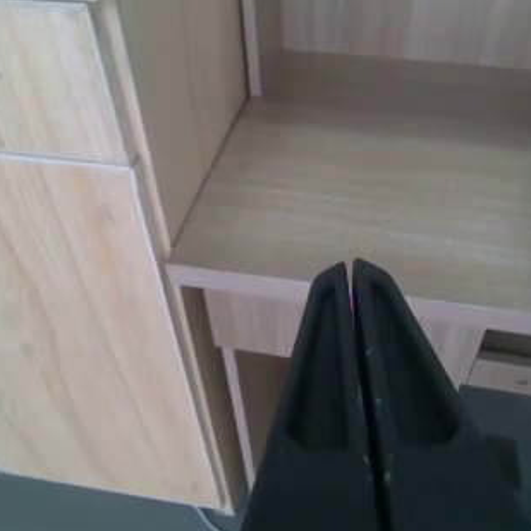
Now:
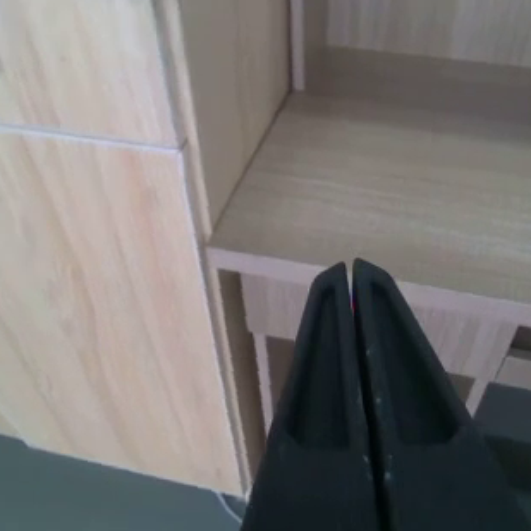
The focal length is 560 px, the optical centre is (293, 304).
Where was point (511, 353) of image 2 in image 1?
[481, 356]
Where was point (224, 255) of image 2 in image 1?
[185, 271]
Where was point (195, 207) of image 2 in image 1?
[151, 223]
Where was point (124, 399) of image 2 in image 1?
[92, 420]
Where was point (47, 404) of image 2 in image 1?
[13, 429]
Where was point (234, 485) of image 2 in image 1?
[212, 499]
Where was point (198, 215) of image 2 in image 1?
[156, 231]
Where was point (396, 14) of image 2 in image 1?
[351, 17]
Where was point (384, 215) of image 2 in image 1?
[346, 223]
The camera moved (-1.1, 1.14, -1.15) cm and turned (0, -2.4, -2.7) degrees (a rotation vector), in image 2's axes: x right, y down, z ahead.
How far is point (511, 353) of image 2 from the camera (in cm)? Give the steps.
Same point in image 1: (481, 356)
Lens distortion: small
Corrected for the turn = (481, 356) rotated by (0, 2.4, 2.7) degrees = (505, 366)
Parallax in y = 366 − 353 = 13 px
Pixels from centre = 366 − 304 = 62 px
Depth = (focal length × move down − pixels from centre × move ahead) / parallax = (560 × 1.14 − 62 × (-1.15)) / 13 = (638.4 − (-71.3)) / 13 = 709.7 / 13 = 54.6 cm
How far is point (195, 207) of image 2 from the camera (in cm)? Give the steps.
Same point in image 1: (151, 223)
Lens distortion: small
Corrected for the turn = (151, 223) rotated by (0, 2.4, 2.7) degrees = (180, 218)
Parallax in x = 180 − 195 = -15 px
Pixels from centre = 180 − 293 = -113 px
Depth = (focal length × move right − pixels from centre × move ahead) / parallax = (560 × (-1.1) − (-113) × (-1.15)) / (-15) = (-616 − 129.95) / (-15) = -745.95 / (-15) = 49.7 cm
